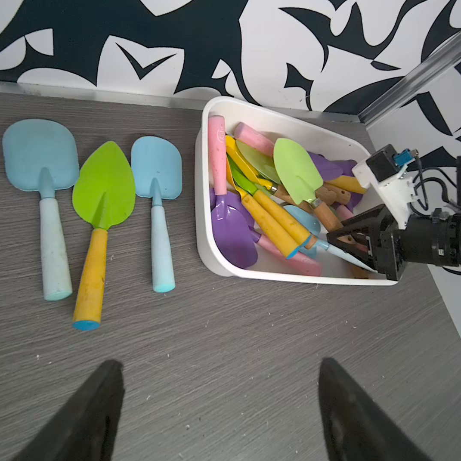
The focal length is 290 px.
What side-to-side motion aligns the claw with the blue shovel at [155, 156]? No need to be exact. Write numbers in words. Answer: left by eight centimetres
what sideways move puts the gripper in line with the yellow handle at [92, 283]? No need to be exact. Write numbers in words. Answer: left by twelve centimetres
What's the approach distance from the fingertips to the blue shovel at [155, 156]? No need to be exact. Write numbers in words. Answer: thirty-three centimetres
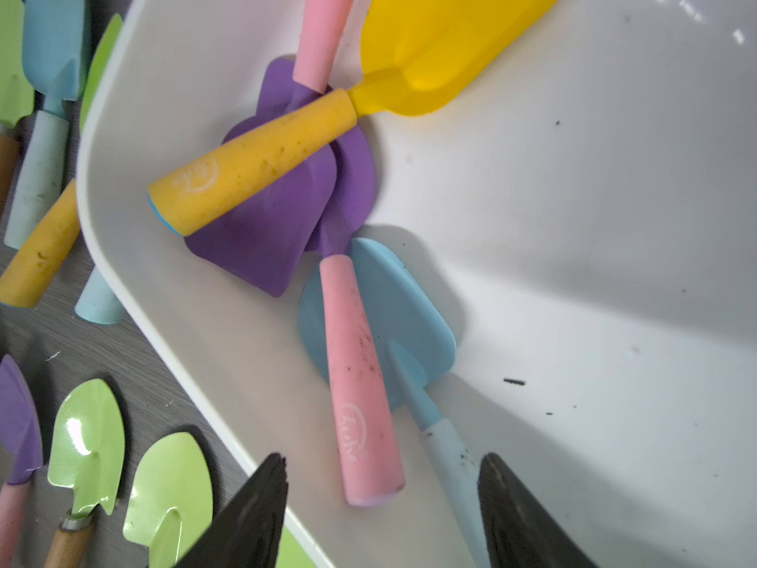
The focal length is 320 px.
What side-to-side motion aligns the claw with the yellow shovel? No need to be exact. Write numbers in words. Answer: right by two centimetres
What's the approach distance from the fingertips to the yellow shovel? No need to be exact. Write numbers in words. Answer: eleven centimetres
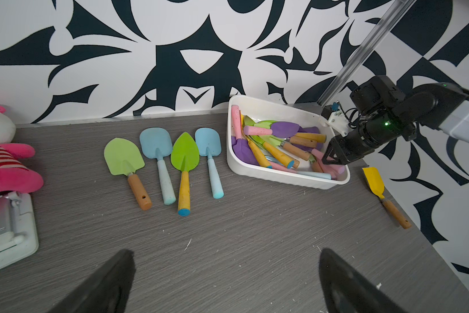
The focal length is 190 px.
What side-to-side motion aligns the claw with the pale blue shovel at [156, 144]? No need to be exact. Write numbers in words. Answer: left by seventeen centimetres
What's the approach distance from the fingertips to the pale blue shovel at [156, 144]? No need to be exact. Write numbers in words. Answer: thirty-eight centimetres
